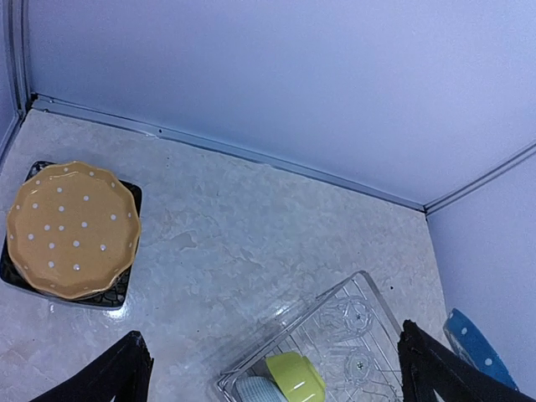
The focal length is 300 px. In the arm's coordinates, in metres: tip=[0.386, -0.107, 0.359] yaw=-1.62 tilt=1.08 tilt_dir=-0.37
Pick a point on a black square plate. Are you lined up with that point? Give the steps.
Black square plate: pixel (112, 299)
Going straight down, the gripper lands at: (145, 350)
Gap right in the picture ≈ -0.055 m
Gap up in the picture ≈ 0.062 m
Picture right, in the arm's axes = (cos(yaw), sin(yaw)) = (cos(-1.62), sin(-1.62)) = (-0.049, -0.999)
Picture up, in the arm's axes = (-sin(yaw), cos(yaw)) = (0.999, -0.049)
Move = gap right * picture right + gap up * picture up = -0.055 * (-0.049, -0.999) + 0.062 * (0.999, -0.049) = (0.065, 0.052) m
Goal = tip + move = (0.386, -0.107) + (0.065, 0.052) = (0.451, -0.055) m
Distance to move = sqrt(0.065^2 + 0.052^2) = 0.083 m
Lined up (within 0.02 m)? 0.083 >= 0.02, so no
